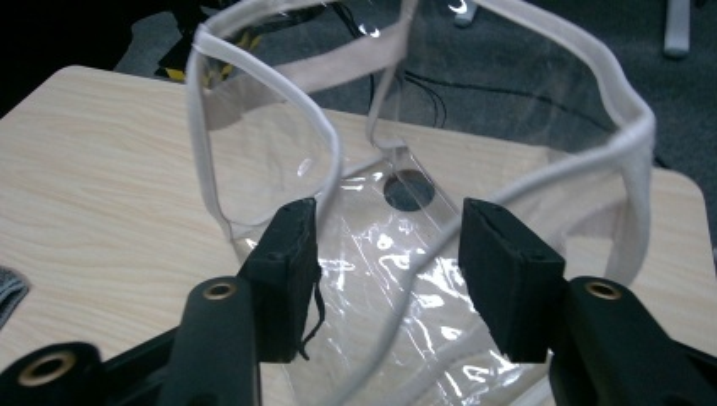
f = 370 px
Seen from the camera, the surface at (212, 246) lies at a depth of 0.348 metres.
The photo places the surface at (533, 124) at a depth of 1.193 metres.
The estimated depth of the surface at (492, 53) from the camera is 1.400 metres.
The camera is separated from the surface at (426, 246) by 0.324 metres.
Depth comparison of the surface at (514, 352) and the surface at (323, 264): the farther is the surface at (323, 264).
